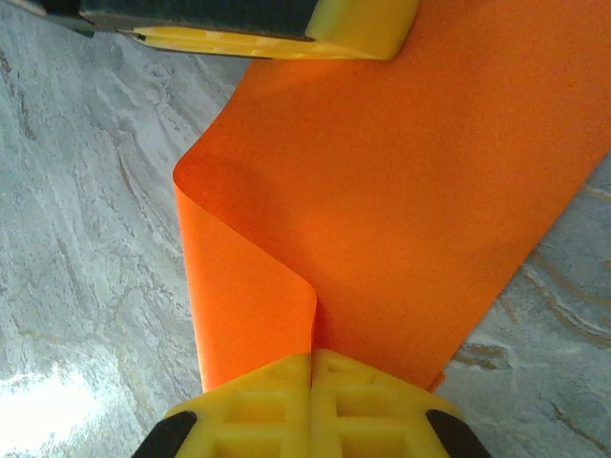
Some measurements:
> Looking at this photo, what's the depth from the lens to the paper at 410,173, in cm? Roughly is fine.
9 cm.
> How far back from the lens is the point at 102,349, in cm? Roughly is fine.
Around 16 cm.
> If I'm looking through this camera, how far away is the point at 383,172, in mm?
It's 96 mm away.
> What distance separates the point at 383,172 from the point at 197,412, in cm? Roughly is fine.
Straight line: 7 cm.
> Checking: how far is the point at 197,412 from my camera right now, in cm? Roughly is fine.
Its depth is about 6 cm.
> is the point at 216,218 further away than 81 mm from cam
yes
